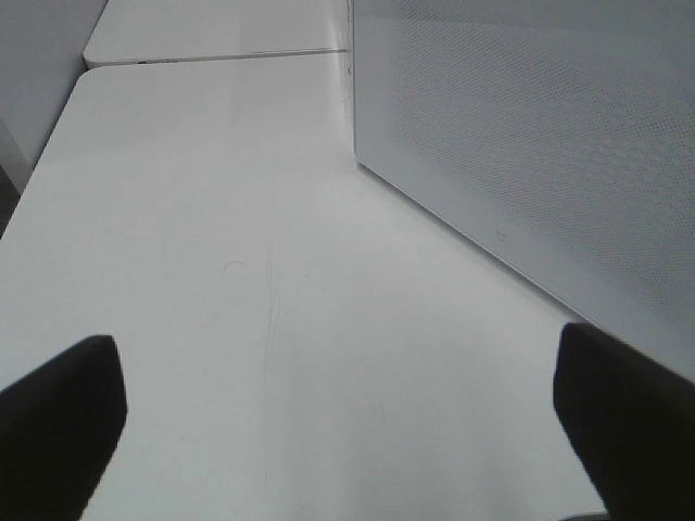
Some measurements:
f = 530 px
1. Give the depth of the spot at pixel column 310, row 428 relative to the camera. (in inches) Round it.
It's 14 inches away.
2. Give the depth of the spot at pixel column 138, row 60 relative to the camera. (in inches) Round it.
It's 27 inches away.
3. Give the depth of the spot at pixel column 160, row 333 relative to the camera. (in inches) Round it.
It's 17 inches away.
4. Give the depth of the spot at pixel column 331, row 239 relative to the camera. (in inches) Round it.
It's 19 inches away.
